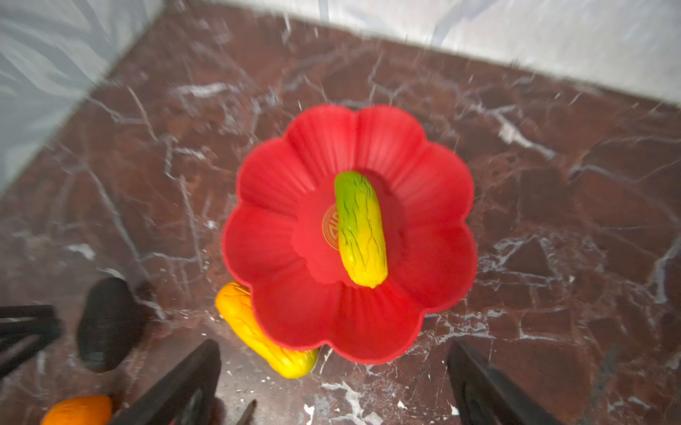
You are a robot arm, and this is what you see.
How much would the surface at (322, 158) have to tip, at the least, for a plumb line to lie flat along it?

About 42°

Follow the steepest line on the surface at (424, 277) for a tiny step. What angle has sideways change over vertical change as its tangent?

About 48°

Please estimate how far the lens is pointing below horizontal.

About 70°

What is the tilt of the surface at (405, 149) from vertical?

About 41°

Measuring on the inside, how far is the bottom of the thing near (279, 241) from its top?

About 49 mm

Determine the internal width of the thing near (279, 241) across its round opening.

About 233 mm

